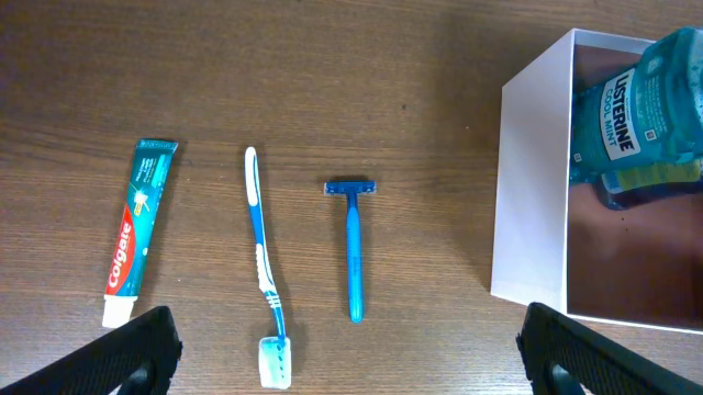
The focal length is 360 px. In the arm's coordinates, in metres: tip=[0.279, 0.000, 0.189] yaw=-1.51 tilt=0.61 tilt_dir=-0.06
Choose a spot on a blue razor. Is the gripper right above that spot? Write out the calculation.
Blue razor: pixel (349, 188)
Going straight down, the gripper lands at: (330, 276)
Error right in the picture ≈ 0.014 m
Error up in the picture ≈ 0.071 m
Picture right, in the arm's axes = (cos(yaw), sin(yaw)) = (cos(-1.51), sin(-1.51)) = (0.061, -0.998)
Picture up, in the arm's axes = (-sin(yaw), cos(yaw)) = (0.998, 0.061)
Move = error right * picture right + error up * picture up = 0.014 * (0.061, -0.998) + 0.071 * (0.998, 0.061) = (0.072, -0.010) m
Goal = tip + move = (0.279, 0.000) + (0.072, -0.010) = (0.351, -0.010) m
Length of the move = sqrt(0.072^2 + (-0.010)^2) = 0.073 m
Lined up (within 0.02 m)? 0.073 >= 0.02, so no
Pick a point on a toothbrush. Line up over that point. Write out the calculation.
Toothbrush: pixel (275, 346)
Going straight down, the gripper lands at: (330, 276)
Error right in the picture ≈ -0.041 m
Error up in the picture ≈ -0.053 m
Picture right, in the arm's axes = (cos(yaw), sin(yaw)) = (cos(-1.51), sin(-1.51)) = (0.061, -0.998)
Picture up, in the arm's axes = (-sin(yaw), cos(yaw)) = (0.998, 0.061)
Move = error right * picture right + error up * picture up = -0.041 * (0.061, -0.998) + (-0.053) * (0.998, 0.061) = (-0.055, 0.038) m
Goal = tip + move = (0.279, 0.000) + (-0.055, 0.038) = (0.224, 0.038) m
Length of the move = sqrt((-0.055)^2 + 0.038^2) = 0.067 m
Lined up already (within 0.02 m)? 0.067 >= 0.02, so no
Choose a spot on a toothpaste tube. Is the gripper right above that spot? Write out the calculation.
Toothpaste tube: pixel (155, 151)
Going straight down, the gripper lands at: (330, 276)
Error right in the picture ≈ -0.142 m
Error up in the picture ≈ 0.098 m
Picture right, in the arm's axes = (cos(yaw), sin(yaw)) = (cos(-1.51), sin(-1.51)) = (0.061, -0.998)
Picture up, in the arm's axes = (-sin(yaw), cos(yaw)) = (0.998, 0.061)
Move = error right * picture right + error up * picture up = -0.142 * (0.061, -0.998) + 0.098 * (0.998, 0.061) = (0.089, 0.148) m
Goal = tip + move = (0.279, 0.000) + (0.089, 0.148) = (0.368, 0.148) m
Length of the move = sqrt(0.089^2 + 0.148^2) = 0.173 m
Lined up (within 0.02 m)? 0.173 >= 0.02, so no
